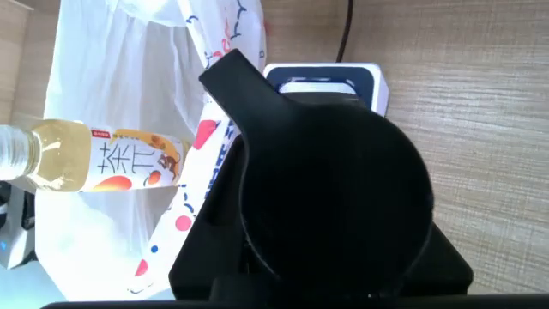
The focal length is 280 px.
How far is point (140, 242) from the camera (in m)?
0.331
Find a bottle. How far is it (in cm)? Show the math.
Position in the image: (73, 158)
Edge pixels: (89, 190), (95, 128)
Size in the image = √((95 - 89)² + (190 - 128)²) = 62 px
Actual size ≈ 5.4 cm
Distance from the camera = focal length × actual size / size in the image = 280 × 5.4 / 62 = 24.4 cm
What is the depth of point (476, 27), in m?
0.235
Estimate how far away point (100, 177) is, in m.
0.242
